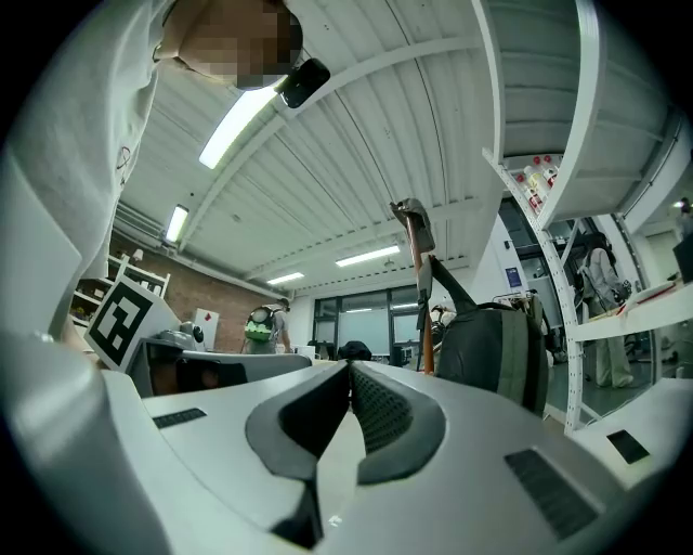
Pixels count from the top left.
depth to the surface at (388, 194) (m):
2.01
the surface at (204, 228) camera range (m):
2.49
camera range to the surface at (489, 249) (m):
3.16
point-to-point distance the surface at (456, 149)–the surface at (204, 228) (m):
4.21
range to the surface at (414, 142) (m):
1.34
